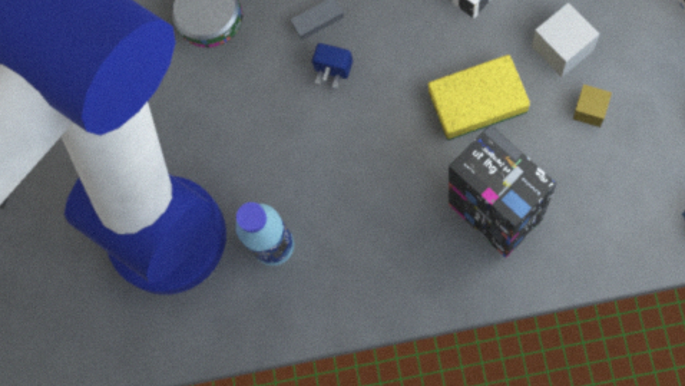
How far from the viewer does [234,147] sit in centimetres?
128.2

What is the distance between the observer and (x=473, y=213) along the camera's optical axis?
1160mm

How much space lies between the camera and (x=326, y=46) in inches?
49.66

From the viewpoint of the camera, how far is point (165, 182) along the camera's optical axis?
1050mm

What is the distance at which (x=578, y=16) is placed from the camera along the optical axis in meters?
1.224

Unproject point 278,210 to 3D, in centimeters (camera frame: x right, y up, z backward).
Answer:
(-7.6, -2.0, -125.7)

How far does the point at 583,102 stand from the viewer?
121.8 cm

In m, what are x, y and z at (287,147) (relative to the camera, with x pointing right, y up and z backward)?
(-0.067, 0.056, -1.276)

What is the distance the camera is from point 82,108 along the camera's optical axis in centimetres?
77.3

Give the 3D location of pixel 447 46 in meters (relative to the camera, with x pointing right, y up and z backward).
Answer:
(0.131, 0.182, -1.288)

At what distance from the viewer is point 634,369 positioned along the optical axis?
191.7 centimetres

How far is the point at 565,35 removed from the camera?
4.003 ft
